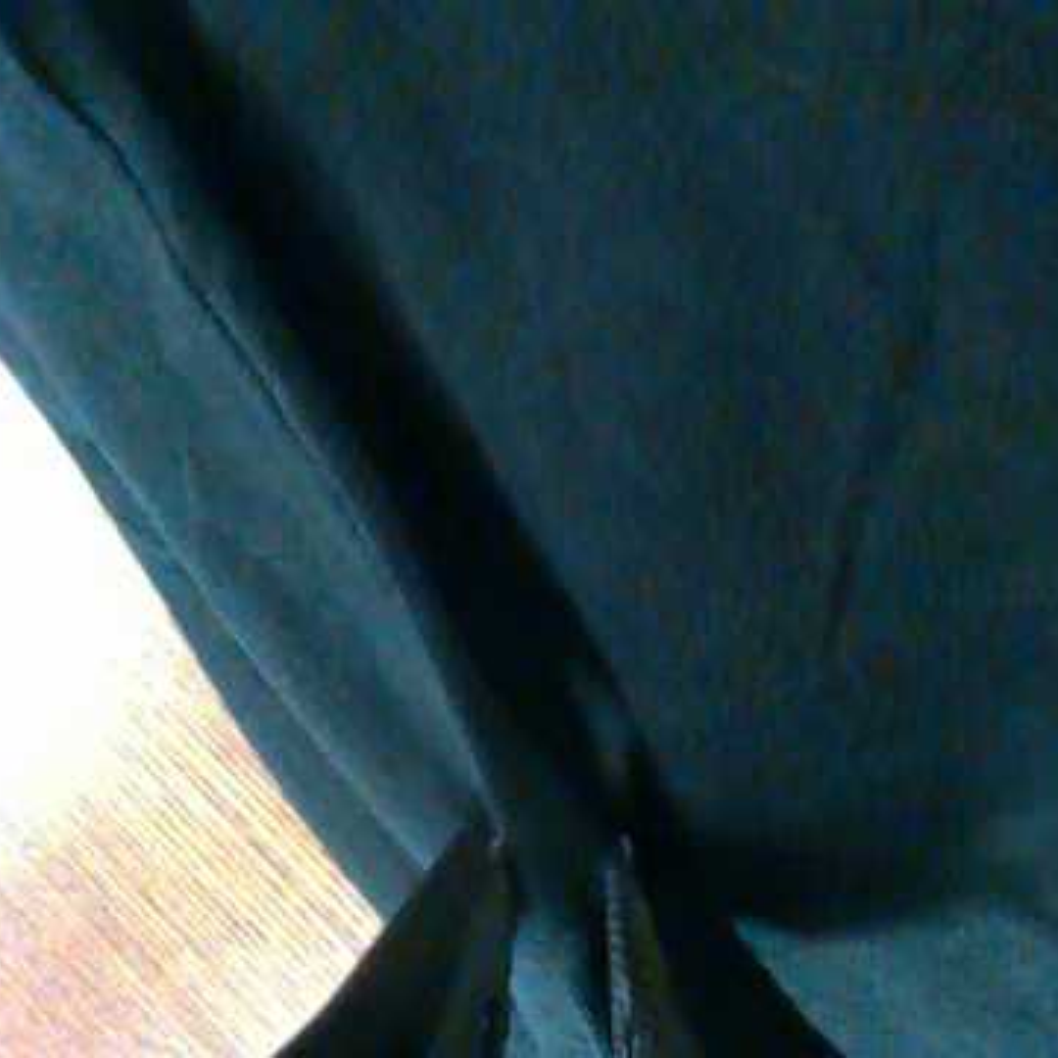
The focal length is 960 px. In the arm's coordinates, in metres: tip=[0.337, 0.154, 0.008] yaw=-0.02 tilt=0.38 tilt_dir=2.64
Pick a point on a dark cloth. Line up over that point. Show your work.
Dark cloth: pixel (756, 336)
Going straight down, the gripper lands at: (571, 845)
Offset right in the picture ≈ 0.016 m
Offset up in the picture ≈ 0.053 m
Picture right, in the arm's axes = (cos(yaw), sin(yaw)) = (cos(-0.02), sin(-0.02)) = (1.000, -0.020)
Picture up, in the arm's axes = (-sin(yaw), cos(yaw)) = (0.020, 1.000)
Move = offset right × picture right + offset up × picture up = 0.016 × (1.000, -0.020) + 0.053 × (0.020, 1.000) = (0.017, 0.053) m
Target = tip + move = (0.337, 0.154) + (0.017, 0.053) = (0.354, 0.207) m
Length of the move = √(0.017² + 0.053²) = 0.056 m
Already lined up (within 0.02 m)? 0.056 ≥ 0.02, so no
